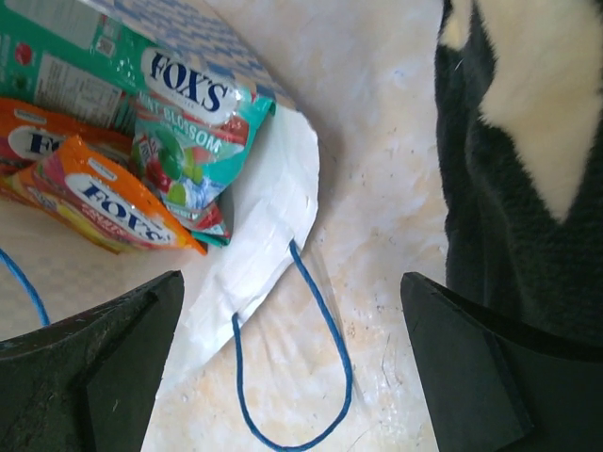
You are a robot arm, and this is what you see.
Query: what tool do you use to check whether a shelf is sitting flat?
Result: a spirit level
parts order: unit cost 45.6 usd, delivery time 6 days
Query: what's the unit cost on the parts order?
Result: 45.6 usd
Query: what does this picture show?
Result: a paper bag with a blue cord handle holding teal and orange fox's packets, lying on a pale surface beside some fuzzy fabric, with dark gripper fingers at the bottom.
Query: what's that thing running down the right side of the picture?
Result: it's a fuzzy, plush-looking fabric in dark and cream colours.
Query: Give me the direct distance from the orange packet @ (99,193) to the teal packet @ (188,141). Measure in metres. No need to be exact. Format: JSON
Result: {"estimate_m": 0.09}
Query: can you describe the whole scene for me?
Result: an open bag with a white inside and blue cord handles lies on a pale, mottled surface, with teal and orange fox's packets inside it. a fuzzy dark and cream fabric is along the right side. two dark gripper fingers reach in from the bottom corners.
